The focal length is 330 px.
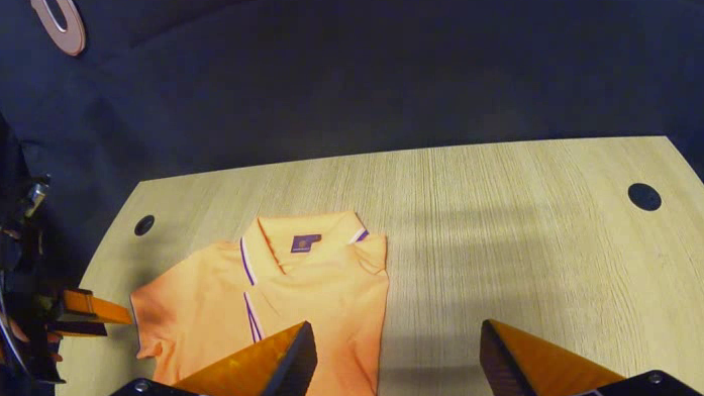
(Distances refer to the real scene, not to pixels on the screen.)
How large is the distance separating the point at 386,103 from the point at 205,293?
15.15 inches

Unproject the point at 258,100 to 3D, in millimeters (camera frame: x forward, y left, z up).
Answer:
(445, 142, 161)

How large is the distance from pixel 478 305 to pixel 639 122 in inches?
17.03

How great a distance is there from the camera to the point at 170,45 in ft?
1.186

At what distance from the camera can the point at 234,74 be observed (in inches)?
15.88

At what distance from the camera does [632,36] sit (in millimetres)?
237

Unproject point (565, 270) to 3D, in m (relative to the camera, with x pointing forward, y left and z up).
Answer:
(0.288, -0.229, -0.091)

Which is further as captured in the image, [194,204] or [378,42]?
[194,204]

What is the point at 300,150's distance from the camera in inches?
21.08

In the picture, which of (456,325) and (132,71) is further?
(132,71)

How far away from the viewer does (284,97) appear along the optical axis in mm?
436

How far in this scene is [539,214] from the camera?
0.351 m

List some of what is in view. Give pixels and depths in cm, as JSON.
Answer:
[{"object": "light wood tabletop", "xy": [549, 246], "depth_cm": 31.5}]

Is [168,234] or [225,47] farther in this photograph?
[168,234]

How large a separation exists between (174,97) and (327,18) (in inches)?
11.83

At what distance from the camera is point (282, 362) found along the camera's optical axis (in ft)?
0.364

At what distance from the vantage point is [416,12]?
0.970ft

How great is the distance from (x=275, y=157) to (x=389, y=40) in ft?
1.016
